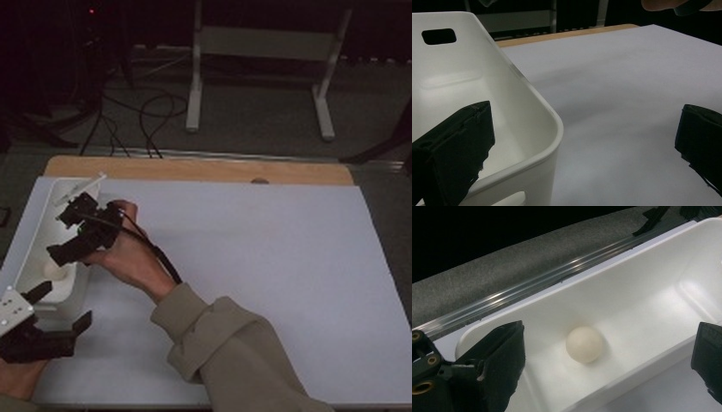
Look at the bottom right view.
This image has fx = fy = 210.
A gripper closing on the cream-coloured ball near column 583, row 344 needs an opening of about 44mm.
